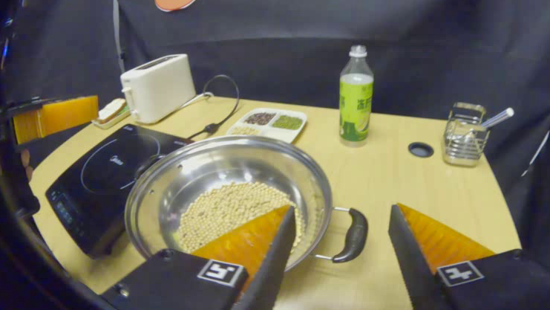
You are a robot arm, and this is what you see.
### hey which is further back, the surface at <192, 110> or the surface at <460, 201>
surface at <192, 110>

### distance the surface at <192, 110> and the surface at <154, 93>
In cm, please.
13.8

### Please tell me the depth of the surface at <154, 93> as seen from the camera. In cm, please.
60.6

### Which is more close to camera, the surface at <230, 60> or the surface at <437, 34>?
surface at <437, 34>

